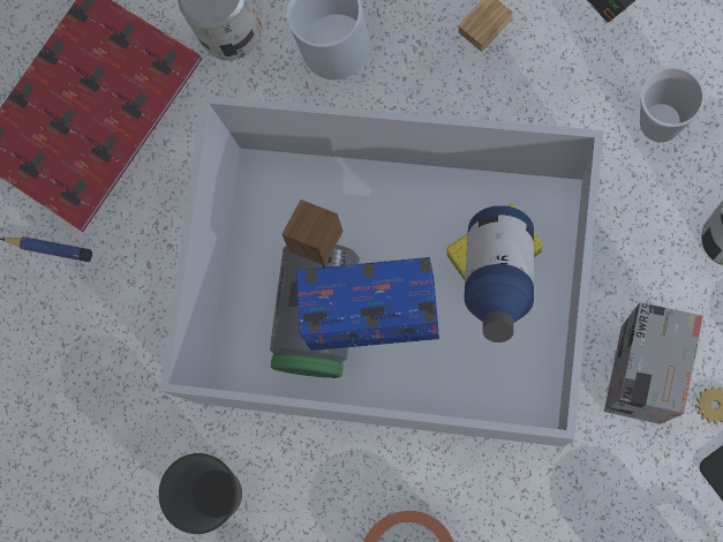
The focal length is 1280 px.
**Question:** Tell me how far into the scene the book at 84,107 sits, measured from the camera.
1) 0.95 m
2) 2.26 m
3) 1.47 m
4) 3.48 m
**Answer:** 3)

**Question:** Tell me how far into the scene the bottle at 499,269 sits, measured from the camera.
1) 2.18 m
2) 1.25 m
**Answer:** 2)

**Question:** Tell me how far into the scene pixel 477,385 sits, measured from the camera.
1) 0.74 m
2) 1.38 m
**Answer:** 2)

**Question:** Tell me how far into the scene the box at 367,303 sits, measured from the camera.
1) 0.66 m
2) 2.31 m
3) 1.24 m
4) 0.35 m
**Answer:** 3)

**Question:** Tell me how far into the scene pixel 449,426 sits, measured from the camera.
1) 0.29 m
2) 1.23 m
3) 0.14 m
4) 0.60 m
**Answer:** 2)

